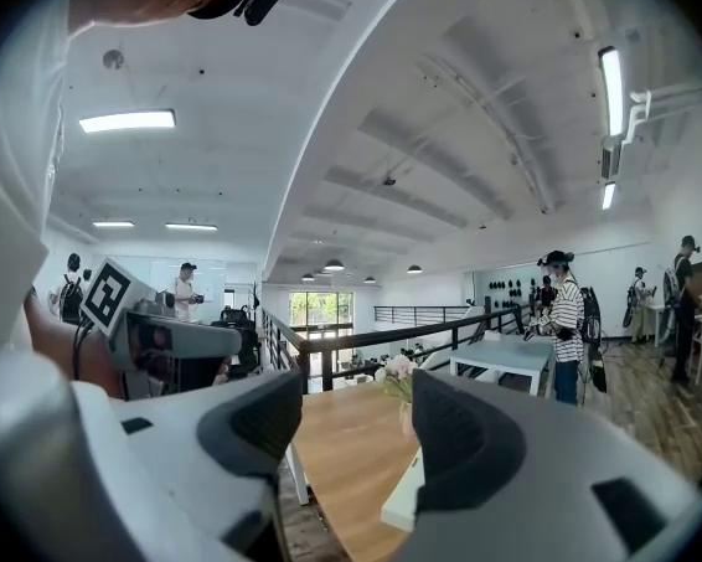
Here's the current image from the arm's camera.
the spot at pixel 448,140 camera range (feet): 7.7
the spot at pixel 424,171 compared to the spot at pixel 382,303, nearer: spot at pixel 424,171
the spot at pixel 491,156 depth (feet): 8.1
